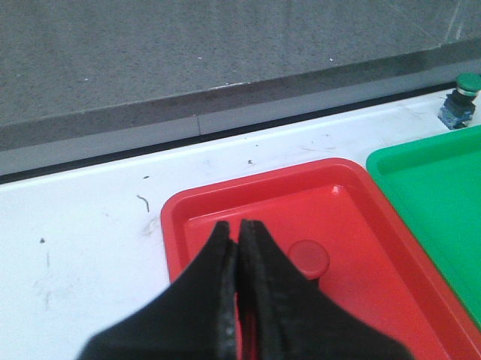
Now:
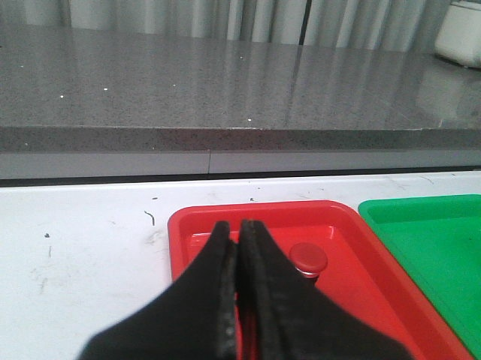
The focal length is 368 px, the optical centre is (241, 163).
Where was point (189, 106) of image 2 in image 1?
[165, 61]
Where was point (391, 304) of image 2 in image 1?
[399, 276]
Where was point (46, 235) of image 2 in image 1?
[42, 241]
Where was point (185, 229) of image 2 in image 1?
[180, 216]
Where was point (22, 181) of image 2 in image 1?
[8, 177]
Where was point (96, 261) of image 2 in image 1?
[95, 265]
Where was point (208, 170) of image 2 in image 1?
[199, 132]
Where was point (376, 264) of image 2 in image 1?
[384, 232]
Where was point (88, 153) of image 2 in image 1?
[65, 140]
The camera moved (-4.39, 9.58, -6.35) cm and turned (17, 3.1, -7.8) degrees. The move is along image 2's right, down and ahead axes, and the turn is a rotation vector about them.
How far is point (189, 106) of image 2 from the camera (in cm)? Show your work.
In image 1: (165, 61)
Lens distortion: small
Without the rotation = (165, 61) rotated by (-17, -3.1, 7.8) degrees = (154, 162)
Disparity in y = 162 - 106 = 56 px
Pixels from centre = 162 - 163 = -1 px
Depth = (focal length * move down - pixels from centre * move ahead) / disparity = (368 * 9.58 - (-1) * (-6.35)) / 56 = (3525.44 - 6.35) / 56 = 3519.09 / 56 = 62.8 cm
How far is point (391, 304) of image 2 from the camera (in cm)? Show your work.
In image 1: (399, 276)
Lens distortion: small
Without the rotation = (399, 276) rotated by (-17, -3.1, 7.8) degrees = (372, 431)
Disparity in y = 431 - 304 = 127 px
Pixels from centre = 431 - 163 = 268 px
Depth = (focal length * move down - pixels from centre * move ahead) / disparity = (368 * 9.58 - 268 * (-6.35)) / 127 = (3525.44 - (-1701.8)) / 127 = 5227.24 / 127 = 41.2 cm
